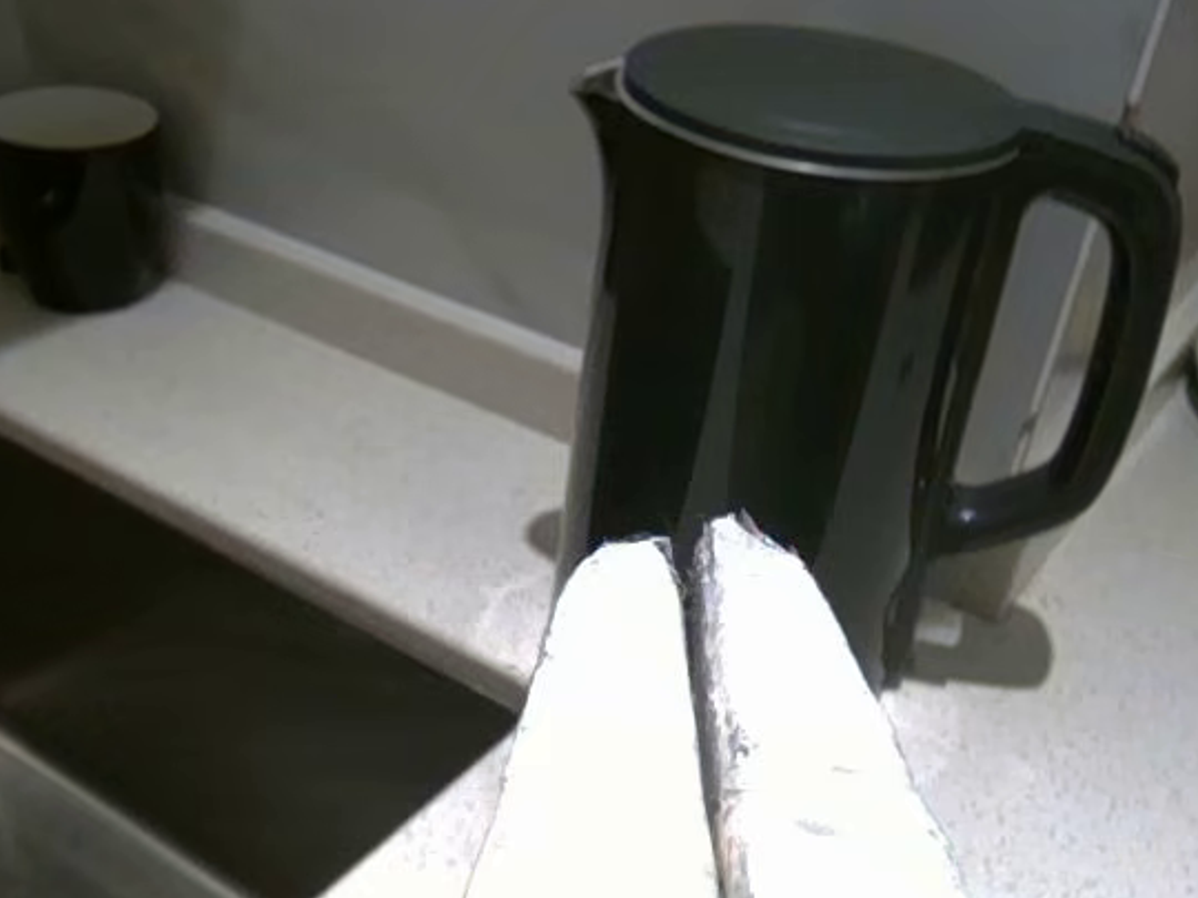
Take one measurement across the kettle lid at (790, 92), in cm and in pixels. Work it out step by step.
True size ≈ 12.8 cm
Edge pixels: (622, 73), (1025, 120)
Apparent size = √((1025 − 622)² + (120 − 73)²) = 406 px
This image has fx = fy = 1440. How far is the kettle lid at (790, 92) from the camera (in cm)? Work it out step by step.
Distance = focal length × true size / apparent size = 1440 × 12.8 / 406 = 45.4 cm
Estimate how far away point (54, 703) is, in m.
0.778
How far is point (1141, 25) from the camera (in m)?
0.492
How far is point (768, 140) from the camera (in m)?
0.416
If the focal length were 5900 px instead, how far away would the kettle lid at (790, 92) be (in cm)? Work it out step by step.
Distance = focal length × true size / apparent size = 5900 × 12.8 / 406 = 186.0 cm
